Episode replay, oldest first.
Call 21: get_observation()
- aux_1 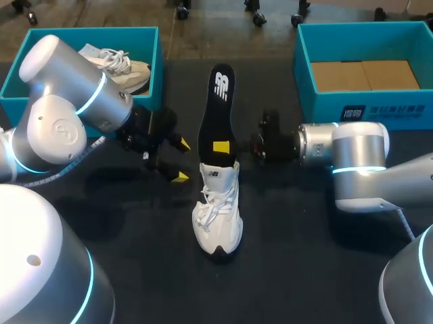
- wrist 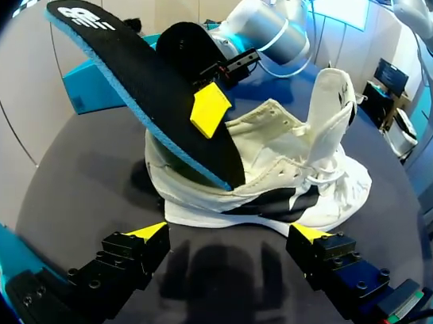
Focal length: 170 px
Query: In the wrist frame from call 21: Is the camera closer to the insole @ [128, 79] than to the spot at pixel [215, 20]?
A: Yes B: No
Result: A
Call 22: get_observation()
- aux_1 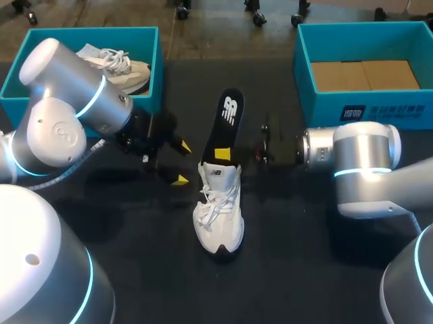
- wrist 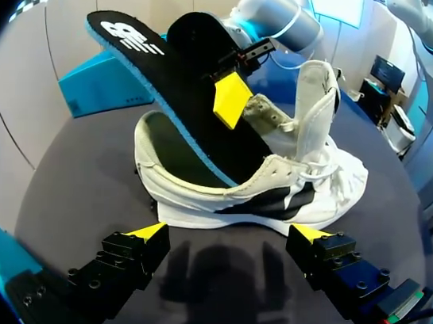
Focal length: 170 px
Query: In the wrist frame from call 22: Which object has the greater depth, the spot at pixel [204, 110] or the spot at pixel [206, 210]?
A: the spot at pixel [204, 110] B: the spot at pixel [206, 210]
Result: B
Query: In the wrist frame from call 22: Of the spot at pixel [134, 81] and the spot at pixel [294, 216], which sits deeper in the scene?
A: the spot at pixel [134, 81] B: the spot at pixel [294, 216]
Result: A
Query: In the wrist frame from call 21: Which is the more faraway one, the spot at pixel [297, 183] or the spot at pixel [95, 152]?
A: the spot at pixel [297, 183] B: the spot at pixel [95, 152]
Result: B
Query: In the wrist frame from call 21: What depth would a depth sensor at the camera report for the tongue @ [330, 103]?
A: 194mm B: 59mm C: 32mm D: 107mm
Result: D
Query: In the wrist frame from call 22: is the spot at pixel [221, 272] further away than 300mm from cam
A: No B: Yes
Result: A
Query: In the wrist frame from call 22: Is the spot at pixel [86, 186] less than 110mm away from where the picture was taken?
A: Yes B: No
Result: B
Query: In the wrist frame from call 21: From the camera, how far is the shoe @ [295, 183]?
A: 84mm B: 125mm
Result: B
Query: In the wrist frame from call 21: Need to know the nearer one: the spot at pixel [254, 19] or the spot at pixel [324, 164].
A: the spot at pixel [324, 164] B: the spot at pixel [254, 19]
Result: A
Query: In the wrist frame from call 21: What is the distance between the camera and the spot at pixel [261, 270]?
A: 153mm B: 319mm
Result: A
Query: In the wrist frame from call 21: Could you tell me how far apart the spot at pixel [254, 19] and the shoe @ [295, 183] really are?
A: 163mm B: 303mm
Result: B
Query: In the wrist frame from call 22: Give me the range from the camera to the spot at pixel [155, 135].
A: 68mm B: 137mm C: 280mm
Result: B
